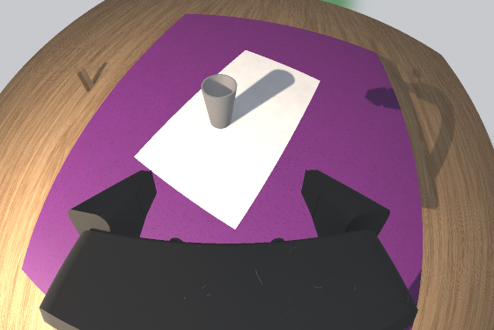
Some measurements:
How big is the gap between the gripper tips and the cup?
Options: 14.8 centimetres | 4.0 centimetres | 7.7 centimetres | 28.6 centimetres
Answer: 28.6 centimetres
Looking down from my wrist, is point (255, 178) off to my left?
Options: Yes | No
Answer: No
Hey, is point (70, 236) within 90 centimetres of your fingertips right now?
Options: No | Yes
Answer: Yes
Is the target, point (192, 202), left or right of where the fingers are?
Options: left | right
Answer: left
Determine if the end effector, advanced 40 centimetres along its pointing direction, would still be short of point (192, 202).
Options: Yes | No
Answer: No
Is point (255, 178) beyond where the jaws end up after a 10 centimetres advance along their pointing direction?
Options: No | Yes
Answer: Yes
